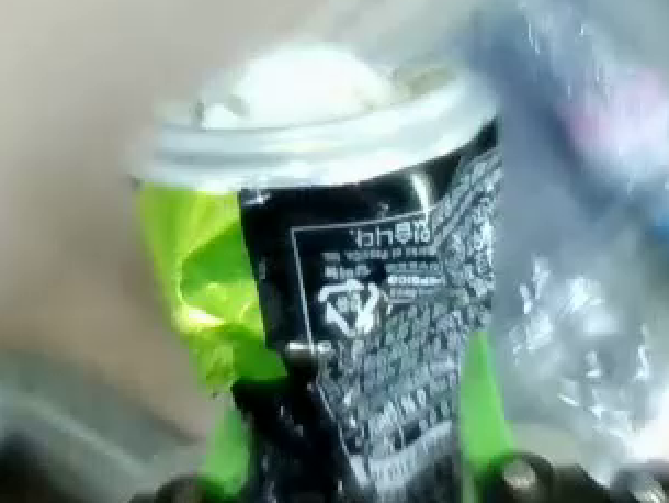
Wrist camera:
(1) Depth reading at the spot at (253, 490)? In m, please. Return JSON.
Solution: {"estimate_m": 0.118}
(2) Depth of the spot at (338, 484) from the viewer? In m, please. Return JSON.
Solution: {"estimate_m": 0.122}
(3) Depth ordering question: the spot at (463, 220) in front of the spot at (36, 77) relative to the camera? Return JSON.
Solution: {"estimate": true}
(4) So how far away from us is the spot at (286, 446) in this picture? In m, please. Return JSON.
Solution: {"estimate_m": 0.122}
